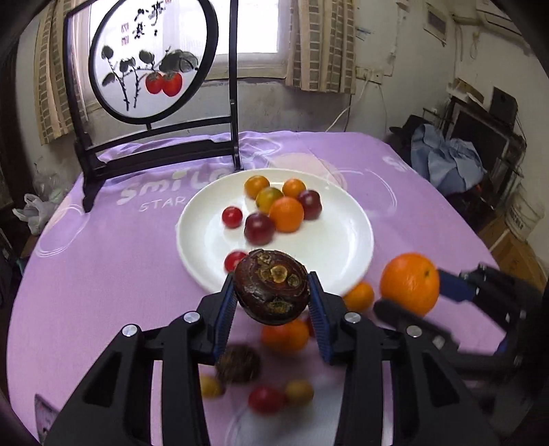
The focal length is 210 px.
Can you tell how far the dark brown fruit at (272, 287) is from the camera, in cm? 9.9 centimetres
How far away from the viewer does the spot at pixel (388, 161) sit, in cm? 45.5 centimetres
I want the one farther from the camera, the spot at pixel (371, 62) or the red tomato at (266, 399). The spot at pixel (371, 62)
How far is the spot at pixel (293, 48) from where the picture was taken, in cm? 63.8 centimetres
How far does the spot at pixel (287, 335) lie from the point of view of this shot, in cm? 16.6 centimetres
